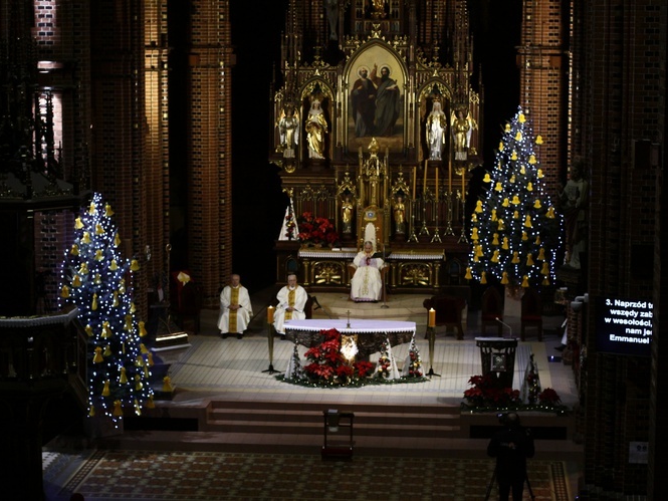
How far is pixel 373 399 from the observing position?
25045 millimetres

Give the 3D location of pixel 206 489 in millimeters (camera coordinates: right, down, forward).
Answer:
(-1701, 3187, 21973)

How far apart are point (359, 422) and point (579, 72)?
6.59 meters

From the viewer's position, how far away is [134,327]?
23.8 m

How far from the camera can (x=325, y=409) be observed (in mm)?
24563

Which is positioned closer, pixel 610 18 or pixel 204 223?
pixel 610 18

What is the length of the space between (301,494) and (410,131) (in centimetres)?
1322

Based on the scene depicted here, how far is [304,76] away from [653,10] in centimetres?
1526

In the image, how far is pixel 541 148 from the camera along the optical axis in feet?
104

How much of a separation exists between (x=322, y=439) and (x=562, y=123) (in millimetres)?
10359

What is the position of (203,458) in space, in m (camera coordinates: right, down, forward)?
(-1.86, 2.96, 23.47)

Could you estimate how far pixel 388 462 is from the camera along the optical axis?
23264 mm

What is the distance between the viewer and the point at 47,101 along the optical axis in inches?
809

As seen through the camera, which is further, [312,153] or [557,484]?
[312,153]

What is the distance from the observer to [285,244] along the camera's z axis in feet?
107

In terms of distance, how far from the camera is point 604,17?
781 inches

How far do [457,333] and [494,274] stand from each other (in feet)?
5.26

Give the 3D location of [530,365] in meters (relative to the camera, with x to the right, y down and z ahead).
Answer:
(2.91, 1.71, 24.35)

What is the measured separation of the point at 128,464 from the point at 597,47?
8774mm

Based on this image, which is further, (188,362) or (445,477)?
(188,362)

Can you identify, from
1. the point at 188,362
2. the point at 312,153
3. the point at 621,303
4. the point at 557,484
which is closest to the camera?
the point at 621,303

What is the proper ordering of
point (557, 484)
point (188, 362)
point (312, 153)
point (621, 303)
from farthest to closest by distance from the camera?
point (312, 153) > point (188, 362) > point (557, 484) > point (621, 303)

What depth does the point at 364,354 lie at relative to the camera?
86.5ft
